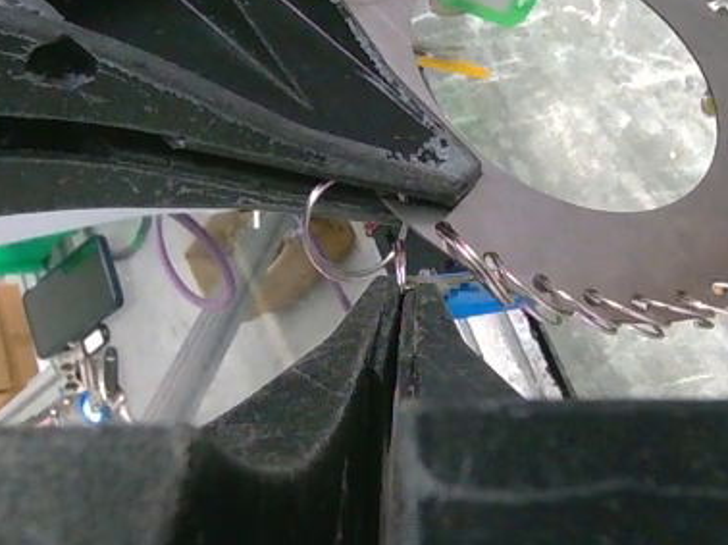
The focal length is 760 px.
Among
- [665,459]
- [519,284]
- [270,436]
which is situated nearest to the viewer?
[665,459]

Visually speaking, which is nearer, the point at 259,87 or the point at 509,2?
the point at 259,87

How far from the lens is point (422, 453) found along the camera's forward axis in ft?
0.129

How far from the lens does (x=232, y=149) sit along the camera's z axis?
0.436ft

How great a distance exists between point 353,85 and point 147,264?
2.016 ft

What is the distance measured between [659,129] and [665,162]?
19 mm

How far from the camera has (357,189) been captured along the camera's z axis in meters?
0.151

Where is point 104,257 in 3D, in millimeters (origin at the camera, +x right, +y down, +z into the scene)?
(-250, -16, 763)

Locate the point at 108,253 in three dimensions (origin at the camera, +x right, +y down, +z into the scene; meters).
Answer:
(-0.248, -0.020, 0.766)

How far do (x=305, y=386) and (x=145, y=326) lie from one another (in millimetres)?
675

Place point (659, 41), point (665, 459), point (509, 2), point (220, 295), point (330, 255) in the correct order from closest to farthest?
point (665, 459)
point (509, 2)
point (659, 41)
point (330, 255)
point (220, 295)

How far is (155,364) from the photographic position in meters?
0.731

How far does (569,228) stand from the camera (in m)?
0.160

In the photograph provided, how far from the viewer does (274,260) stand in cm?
62.6

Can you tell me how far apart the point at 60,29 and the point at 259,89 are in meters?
0.038

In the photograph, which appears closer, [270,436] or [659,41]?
[270,436]

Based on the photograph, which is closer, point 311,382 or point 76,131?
point 311,382

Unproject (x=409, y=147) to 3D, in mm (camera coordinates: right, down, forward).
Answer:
(9, -25, 149)

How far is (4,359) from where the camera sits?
248.5 cm

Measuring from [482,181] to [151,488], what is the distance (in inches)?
5.05

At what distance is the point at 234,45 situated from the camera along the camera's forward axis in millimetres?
143

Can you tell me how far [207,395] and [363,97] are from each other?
0.576 metres

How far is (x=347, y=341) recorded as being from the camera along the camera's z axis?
0.112 metres
